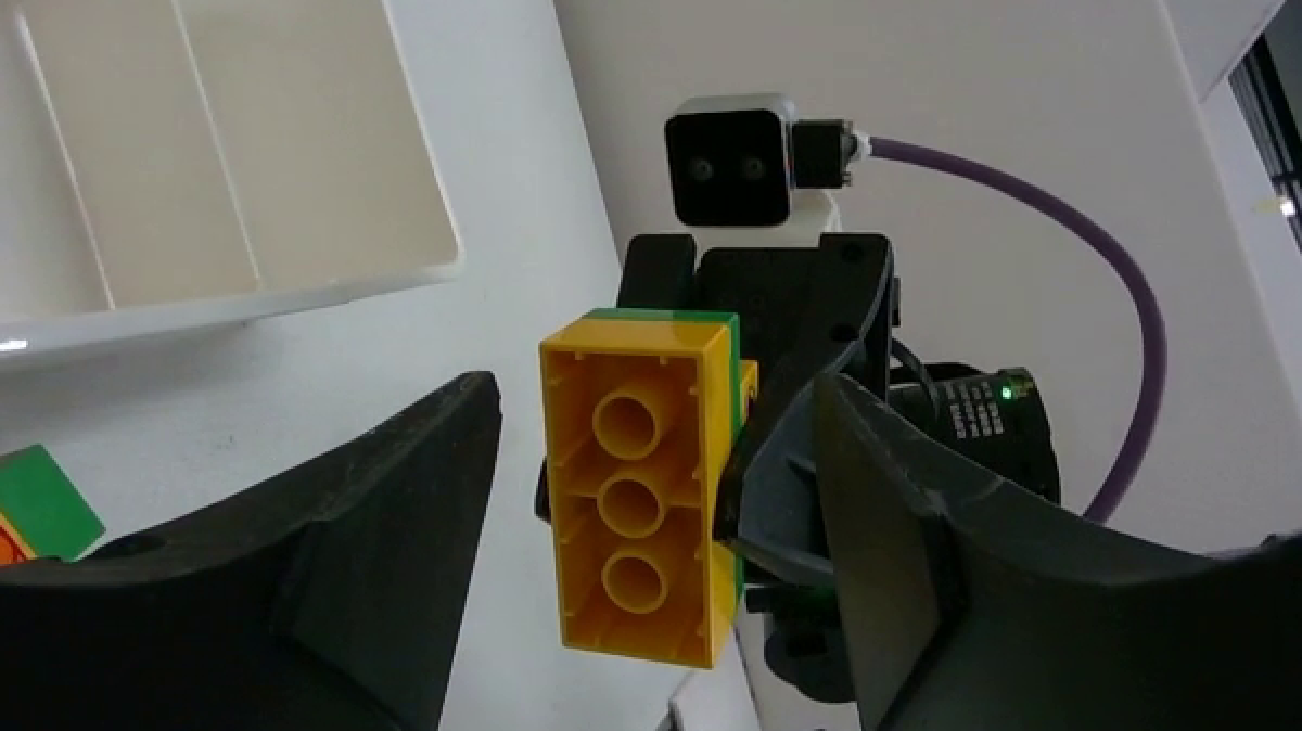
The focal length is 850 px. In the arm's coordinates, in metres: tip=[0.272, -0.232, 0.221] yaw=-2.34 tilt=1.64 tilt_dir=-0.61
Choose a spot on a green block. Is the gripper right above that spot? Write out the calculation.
Green block: at (46, 508)
Spot straight below the gripper: (665, 390)
Gap right in the image ≈ 0.007 m (measured in the arm's xy plane; from this camera angle, the point appears left of the landing spot)
Gap up in the image ≈ 0.033 m (measured in the arm's xy plane; from this camera angle, the point appears below the landing spot)
Image right, in the arm's axes = (cos(yaw), sin(yaw)) = (cos(-2.34), sin(-2.34)) = (-0.696, -0.718)
Image up, in the arm's axes = (-sin(yaw), cos(yaw)) = (0.718, -0.696)
Move = gap right · image right + gap up · image up = 0.007 · (-0.696, -0.718) + 0.033 · (0.718, -0.696) = (0.019, -0.028) m
Target = tip + move = (0.272, -0.232) + (0.019, -0.028) = (0.291, -0.260) m
Length of the move = √(0.019² + (-0.028)²) = 0.034 m
Lined up (within 0.02 m)? 0.034 ≥ 0.02, so no
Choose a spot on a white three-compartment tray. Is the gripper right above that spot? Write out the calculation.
White three-compartment tray: at (213, 150)
Spot straight below the gripper: (665, 390)
Gap right in the image ≈ -0.031 m
Gap up in the image ≈ 0.136 m
Image right, in the arm's axes = (cos(yaw), sin(yaw)) = (cos(-2.34), sin(-2.34)) = (-0.696, -0.718)
Image up, in the arm's axes = (-sin(yaw), cos(yaw)) = (0.718, -0.696)
Move = gap right · image right + gap up · image up = -0.031 · (-0.696, -0.718) + 0.136 · (0.718, -0.696) = (0.119, -0.072) m
Target = tip + move = (0.272, -0.232) + (0.119, -0.072) = (0.391, -0.304) m
Length of the move = √(0.119² + (-0.072)²) = 0.139 m
Lined up (within 0.02 m)? 0.139 ≥ 0.02, so no
